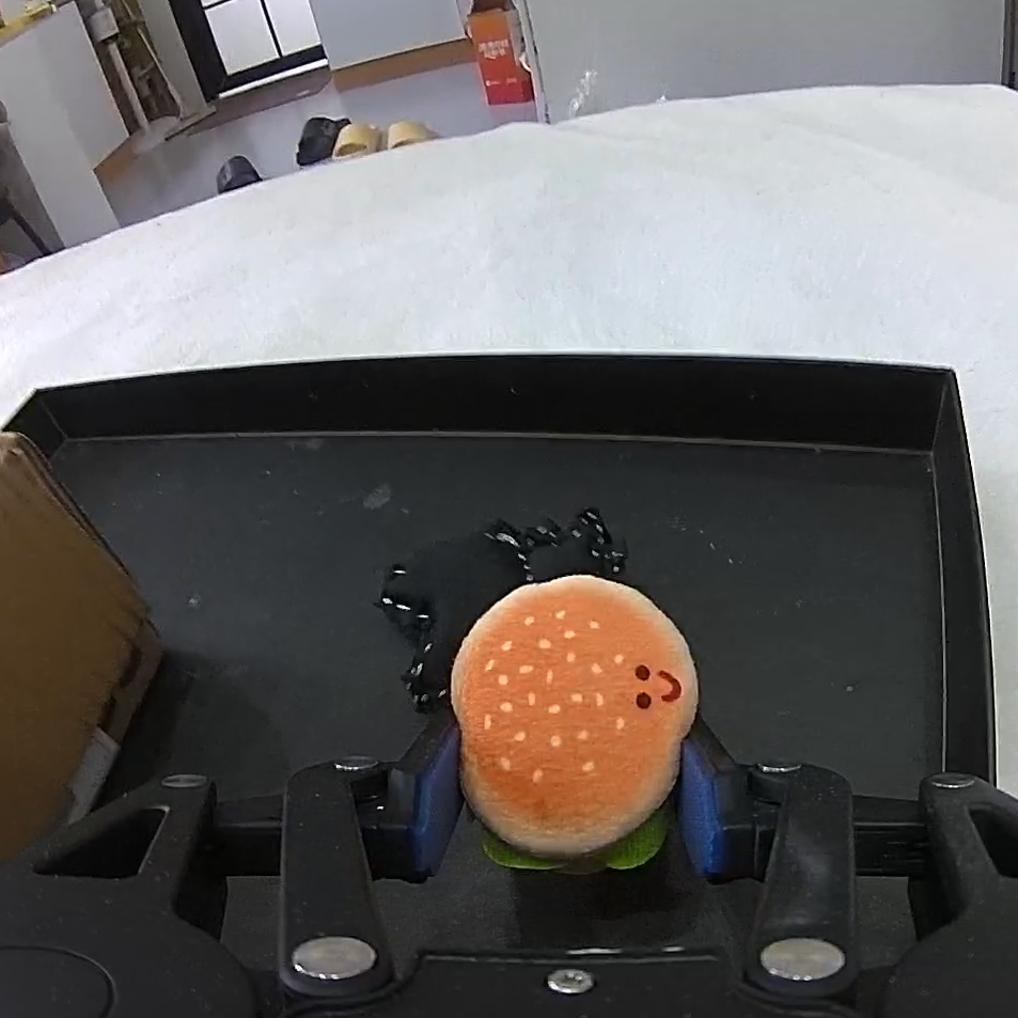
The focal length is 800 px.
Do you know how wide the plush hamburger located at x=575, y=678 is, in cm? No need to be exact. Around 3 cm.
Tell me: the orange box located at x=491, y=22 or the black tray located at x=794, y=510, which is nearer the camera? The black tray.
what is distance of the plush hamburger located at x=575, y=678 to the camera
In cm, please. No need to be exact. Around 11 cm.
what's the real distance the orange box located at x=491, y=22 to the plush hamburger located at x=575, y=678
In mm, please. Around 1940 mm.
